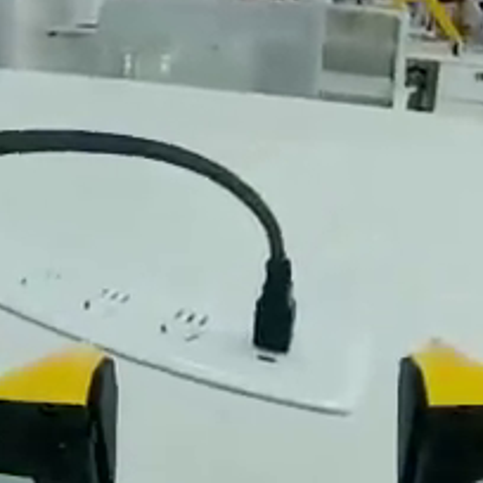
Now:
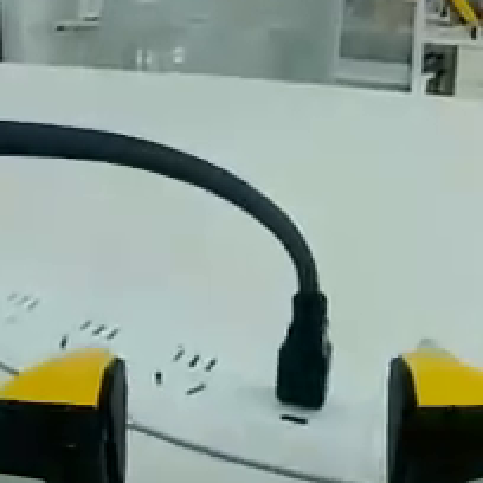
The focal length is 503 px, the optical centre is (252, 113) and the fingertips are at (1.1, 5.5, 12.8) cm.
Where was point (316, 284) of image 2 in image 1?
[283, 252]
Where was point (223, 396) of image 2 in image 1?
[212, 343]
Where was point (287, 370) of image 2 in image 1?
[261, 320]
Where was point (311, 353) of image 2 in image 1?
[280, 307]
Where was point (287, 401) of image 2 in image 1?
[261, 345]
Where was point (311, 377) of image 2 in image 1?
[280, 326]
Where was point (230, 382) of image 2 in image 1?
[217, 332]
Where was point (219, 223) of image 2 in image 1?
[201, 199]
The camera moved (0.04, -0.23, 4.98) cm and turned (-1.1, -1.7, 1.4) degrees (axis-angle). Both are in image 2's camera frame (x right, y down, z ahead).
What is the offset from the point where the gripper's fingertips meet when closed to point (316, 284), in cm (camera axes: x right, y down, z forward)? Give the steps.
Same point in image 1: (283, 252)
Lens distortion: too large to triangulate
Depth by eye ≈ 14.1 cm
Right of the camera ≈ 1.9 cm
Down from the camera ≈ 5.0 cm
Offset = (right, down, depth) - fingertips = (1.9, 5.0, 14.1) - (1.1, 5.5, 12.8) = (0.8, -0.5, 1.3) cm
If I closed now, would that point be between the fingertips? maybe
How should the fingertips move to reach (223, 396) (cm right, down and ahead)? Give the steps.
Same point in image 1: (212, 343)
Lens distortion: too large to triangulate
Depth by eye ≈ 15.4 cm
Right of the camera ≈ -1.0 cm
Down from the camera ≈ 9.8 cm
Offset = (right, down, depth) - fingertips = (-1.0, 9.8, 15.4) - (1.1, 5.5, 12.8) = (-2.1, 4.3, 2.6) cm
If I closed now, would that point be between the fingertips? no
